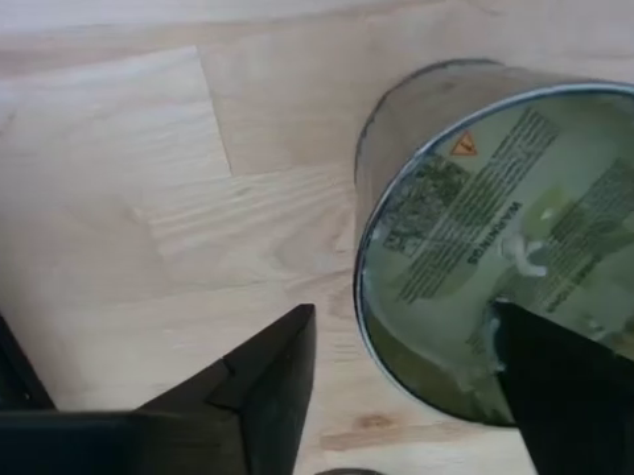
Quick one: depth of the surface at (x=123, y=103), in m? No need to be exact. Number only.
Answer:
0.17
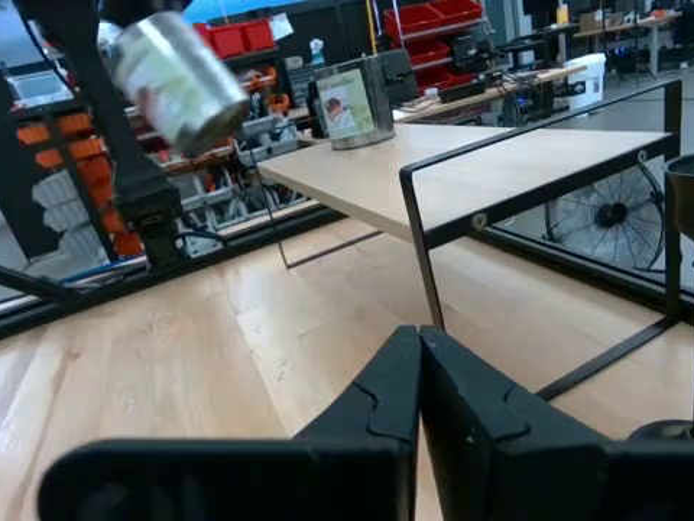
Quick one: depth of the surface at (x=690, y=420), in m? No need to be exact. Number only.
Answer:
0.26
